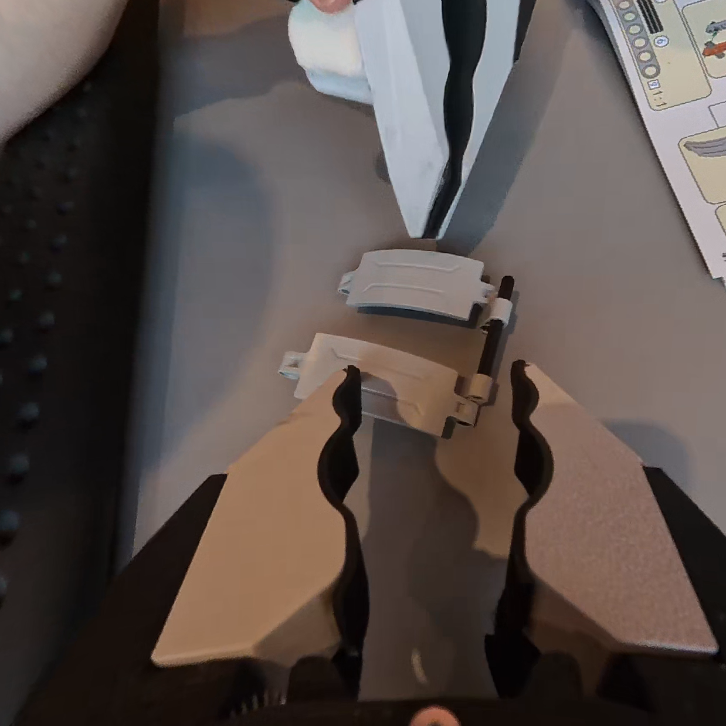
Looking through the camera, the spot at [466, 594] is about 0.139 metres away.
From the viewpoint of this photo, the spot at [274, 399] is 0.200 metres away.
Measured from the camera, the spot at [16, 211] is 0.283 metres away.
Seen from the camera, the spot at [238, 341] lies at a depth of 0.221 metres.
